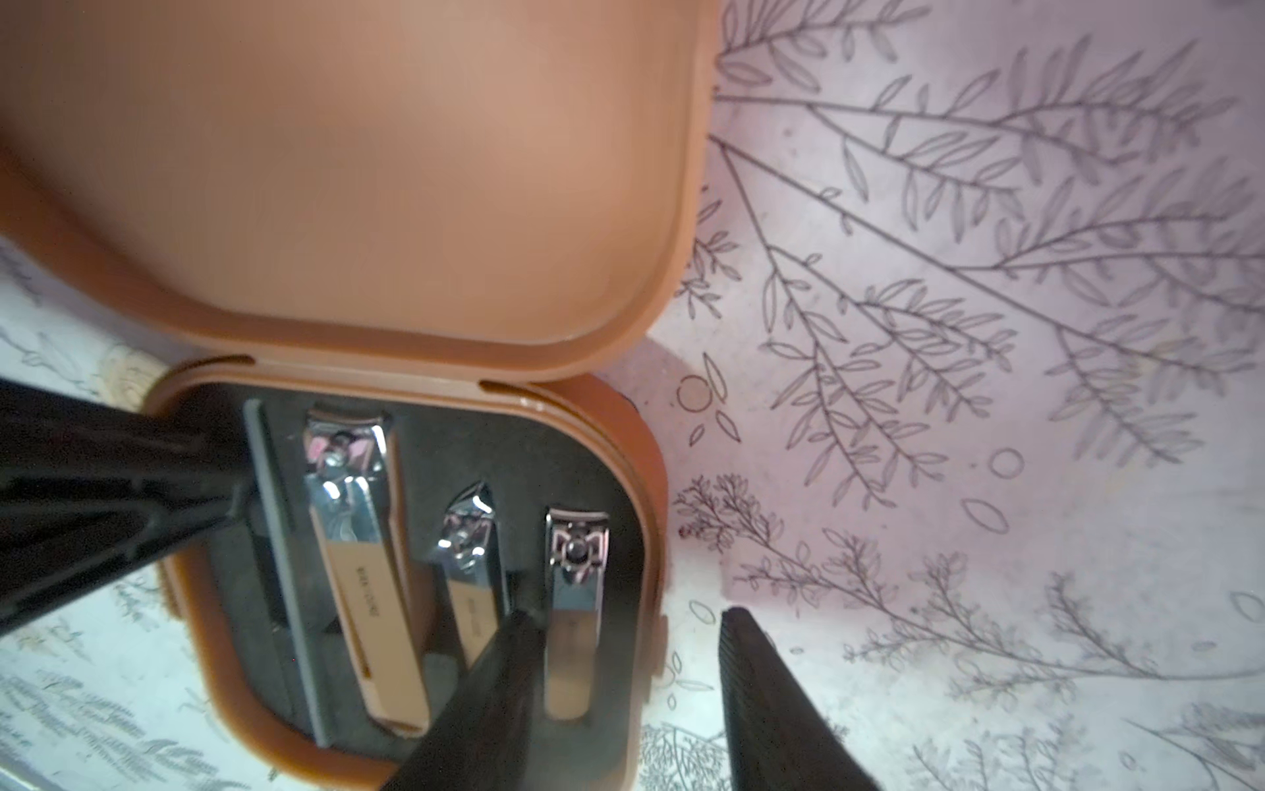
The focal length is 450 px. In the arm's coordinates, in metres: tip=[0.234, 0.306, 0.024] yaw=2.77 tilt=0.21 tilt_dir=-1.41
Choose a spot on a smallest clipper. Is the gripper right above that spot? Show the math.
Smallest clipper: at (574, 596)
Where the gripper would land: (629, 636)
Error right in the picture ≈ -0.011 m
Error up in the picture ≈ 0.010 m
Picture right, in the arm's axes = (cos(yaw), sin(yaw)) = (cos(2.77), sin(2.77)) = (-0.932, 0.363)
Picture up, in the arm's axes = (-sin(yaw), cos(yaw)) = (-0.363, -0.932)
Move = error right × picture right + error up × picture up = -0.011 × (-0.932, 0.363) + 0.010 × (-0.363, -0.932) = (0.007, -0.013) m
Target = tip + move = (0.234, 0.306) + (0.007, -0.013) = (0.241, 0.293) m
Length of the move = √(0.007² + (-0.013)²) = 0.015 m
Lined up (within 0.02 m)? 0.015 < 0.02, so yes
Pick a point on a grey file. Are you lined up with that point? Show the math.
Grey file: at (286, 581)
Where the gripper would land: (629, 636)
Error right in the picture ≈ -0.079 m
Error up in the picture ≈ 0.007 m
Picture right, in the arm's axes = (cos(yaw), sin(yaw)) = (cos(2.77), sin(2.77)) = (-0.932, 0.363)
Picture up, in the arm's axes = (-sin(yaw), cos(yaw)) = (-0.363, -0.932)
Move = error right × picture right + error up × picture up = -0.079 × (-0.932, 0.363) + 0.007 × (-0.363, -0.932) = (0.071, -0.035) m
Target = tip + move = (0.234, 0.306) + (0.071, -0.035) = (0.305, 0.271) m
Length of the move = √(0.071² + (-0.035)²) = 0.079 m
Lined up (within 0.02 m)? 0.079 ≥ 0.02, so no
